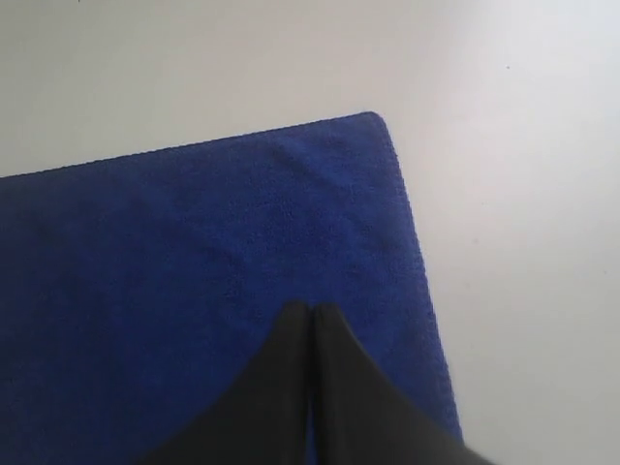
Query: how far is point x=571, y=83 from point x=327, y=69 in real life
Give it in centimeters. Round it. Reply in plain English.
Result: The 3D distance between point x=327, y=69 and point x=571, y=83 comes to 14 cm.
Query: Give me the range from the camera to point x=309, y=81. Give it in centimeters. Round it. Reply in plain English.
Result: Seen from the camera, point x=309, y=81 lies at a depth of 30 cm.
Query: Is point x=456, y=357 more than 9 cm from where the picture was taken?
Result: yes
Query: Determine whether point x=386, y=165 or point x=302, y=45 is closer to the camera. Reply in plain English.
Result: Between point x=302, y=45 and point x=386, y=165, the nearer to the camera turns out to be point x=386, y=165.
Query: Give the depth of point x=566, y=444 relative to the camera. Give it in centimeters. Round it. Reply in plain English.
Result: The estimated depth of point x=566, y=444 from the camera is 19 cm.
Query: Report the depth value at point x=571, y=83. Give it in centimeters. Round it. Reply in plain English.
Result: The distance between the lens and point x=571, y=83 is 28 cm.
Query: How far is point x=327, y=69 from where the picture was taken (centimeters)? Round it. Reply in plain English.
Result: The estimated depth of point x=327, y=69 from the camera is 31 cm.
